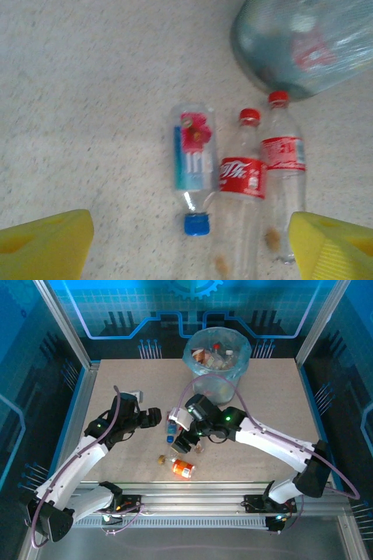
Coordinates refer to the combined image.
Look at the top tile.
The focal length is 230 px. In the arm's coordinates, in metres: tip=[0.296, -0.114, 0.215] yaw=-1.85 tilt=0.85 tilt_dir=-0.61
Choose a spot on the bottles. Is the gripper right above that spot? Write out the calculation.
Bottles: at (242, 175)
Spot straight below the gripper: (132, 215)
Offset right in the image ≈ 0.120 m
Offset up in the image ≈ 0.049 m
Image right, in the arm's axes = (cos(yaw), sin(yaw)) = (cos(-1.85), sin(-1.85)) = (-0.276, -0.961)
Image up, in the arm's axes = (-sin(yaw), cos(yaw)) = (0.961, -0.276)
Move = offset right * image right + offset up * image up = 0.120 * (-0.276, -0.961) + 0.049 * (0.961, -0.276) = (0.014, -0.129) m
New position = tip + move = (0.296, -0.114) + (0.014, -0.129) = (0.310, -0.243) m
Distance to move = sqrt(0.014^2 + (-0.129)^2) = 0.130 m
Lined up (within 0.02 m)? 0.130 >= 0.02, so no
